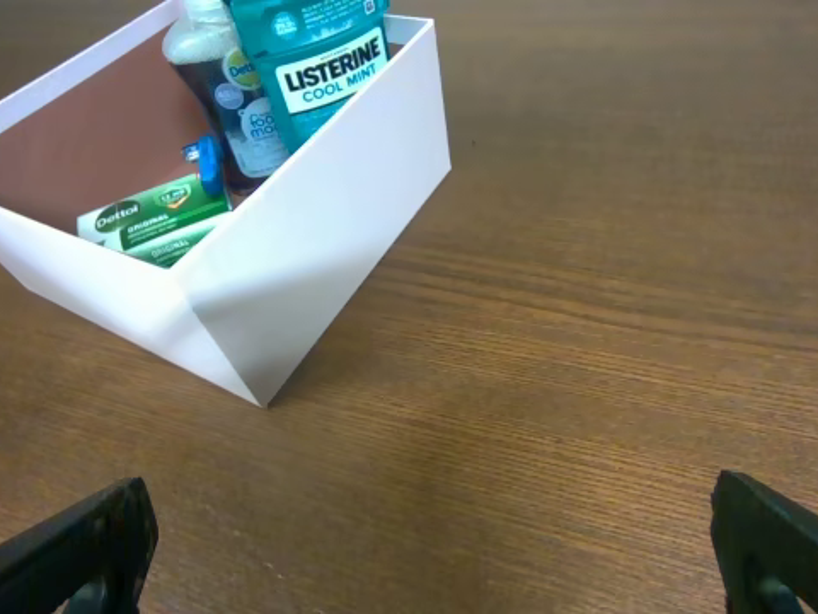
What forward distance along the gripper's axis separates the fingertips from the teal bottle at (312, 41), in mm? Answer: 210 mm.
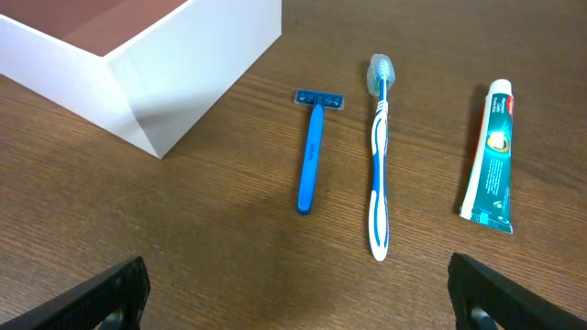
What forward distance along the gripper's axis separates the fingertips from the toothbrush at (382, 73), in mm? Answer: 200 mm.
